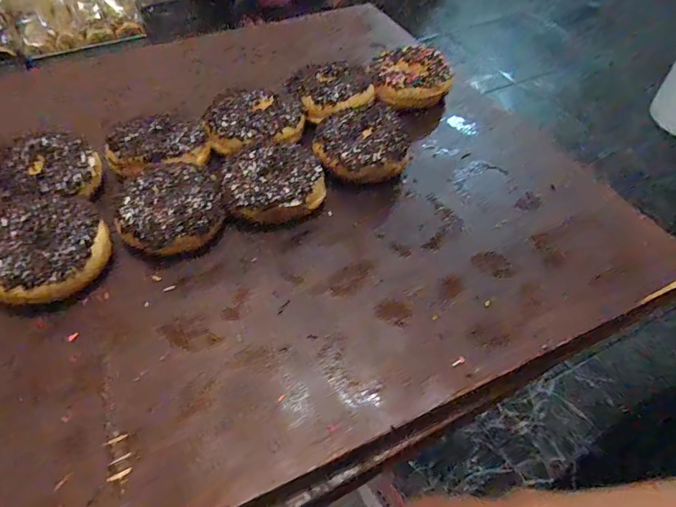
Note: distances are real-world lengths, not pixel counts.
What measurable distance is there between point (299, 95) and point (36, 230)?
11.08 inches

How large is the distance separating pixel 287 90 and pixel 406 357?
0.321 meters

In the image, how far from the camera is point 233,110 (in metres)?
0.435

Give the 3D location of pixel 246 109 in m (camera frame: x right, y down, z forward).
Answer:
(-0.093, -0.145, 0.437)

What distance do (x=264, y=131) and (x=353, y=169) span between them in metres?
0.097

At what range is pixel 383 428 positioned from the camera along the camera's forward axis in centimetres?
28.5

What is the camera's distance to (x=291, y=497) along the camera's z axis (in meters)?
0.279

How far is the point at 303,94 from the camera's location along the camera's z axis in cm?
46.7

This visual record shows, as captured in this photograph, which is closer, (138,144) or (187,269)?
(187,269)

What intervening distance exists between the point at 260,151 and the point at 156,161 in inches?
3.75

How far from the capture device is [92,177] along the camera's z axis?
389 mm

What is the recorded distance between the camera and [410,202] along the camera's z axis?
409mm

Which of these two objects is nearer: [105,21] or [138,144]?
[138,144]

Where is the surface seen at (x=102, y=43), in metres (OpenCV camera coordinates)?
(-0.822, -0.734, 1.491)

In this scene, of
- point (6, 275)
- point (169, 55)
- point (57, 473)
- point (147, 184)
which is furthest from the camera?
point (169, 55)

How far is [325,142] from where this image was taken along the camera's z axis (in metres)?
0.417

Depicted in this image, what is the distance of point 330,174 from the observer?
40.2cm

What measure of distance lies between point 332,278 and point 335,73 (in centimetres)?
26.2

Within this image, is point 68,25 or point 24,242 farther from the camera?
point 68,25

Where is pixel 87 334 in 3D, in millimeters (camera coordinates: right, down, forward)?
(-187, 60, 319)

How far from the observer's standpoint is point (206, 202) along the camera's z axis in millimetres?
358

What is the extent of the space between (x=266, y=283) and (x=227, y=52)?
5.051 ft

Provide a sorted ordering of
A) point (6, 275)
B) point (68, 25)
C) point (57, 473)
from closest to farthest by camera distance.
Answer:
point (57, 473)
point (6, 275)
point (68, 25)
